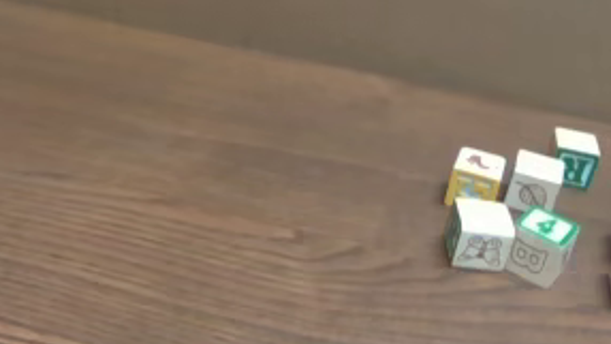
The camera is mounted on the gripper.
Q: Can you confirm whether the small cube at pixel <481, 231> is wider than 7 cm?
A: nope
Q: Relative to the small cube at pixel <481, 231>, tell me if the teal-marked cube at pixel <575, 144> is right or left in the image.
A: right
Q: The direction from the teal-marked cube at pixel <575, 144> to the small cube at pixel <481, 231> in the image: down or up?
A: down
